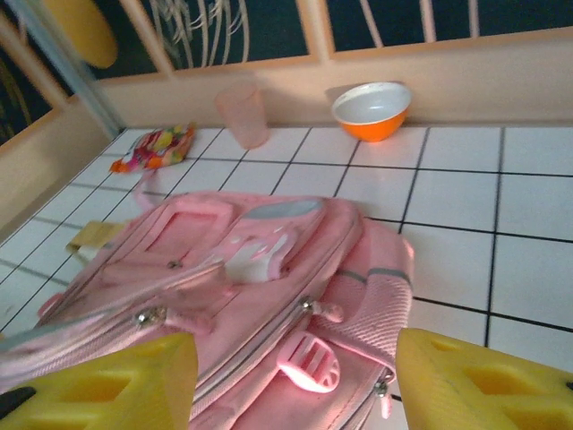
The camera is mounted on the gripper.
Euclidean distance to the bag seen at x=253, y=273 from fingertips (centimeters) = 25.1
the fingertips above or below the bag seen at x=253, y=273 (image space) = below
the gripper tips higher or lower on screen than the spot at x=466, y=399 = higher
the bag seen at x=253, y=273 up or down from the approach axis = down
